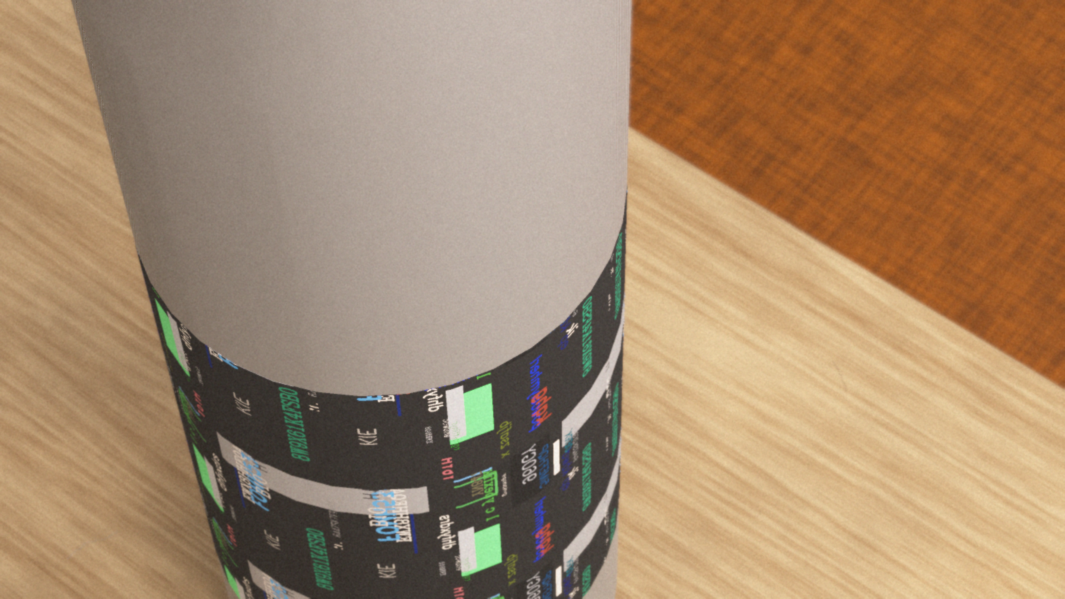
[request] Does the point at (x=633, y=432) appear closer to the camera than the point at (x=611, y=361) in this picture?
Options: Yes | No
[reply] No
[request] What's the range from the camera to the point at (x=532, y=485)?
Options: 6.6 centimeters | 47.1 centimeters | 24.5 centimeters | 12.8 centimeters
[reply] 47.1 centimeters
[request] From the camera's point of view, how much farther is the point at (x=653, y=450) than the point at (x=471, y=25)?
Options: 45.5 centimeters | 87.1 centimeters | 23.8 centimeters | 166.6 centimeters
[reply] 23.8 centimeters
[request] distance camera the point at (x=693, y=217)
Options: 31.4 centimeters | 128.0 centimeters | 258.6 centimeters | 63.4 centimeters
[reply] 63.4 centimeters
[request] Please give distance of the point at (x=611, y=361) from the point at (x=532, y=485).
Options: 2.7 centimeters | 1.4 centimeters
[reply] 2.7 centimeters
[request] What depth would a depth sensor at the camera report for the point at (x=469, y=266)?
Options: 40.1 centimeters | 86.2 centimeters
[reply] 40.1 centimeters
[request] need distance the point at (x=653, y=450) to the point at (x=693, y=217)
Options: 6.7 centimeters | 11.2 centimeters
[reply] 6.7 centimeters
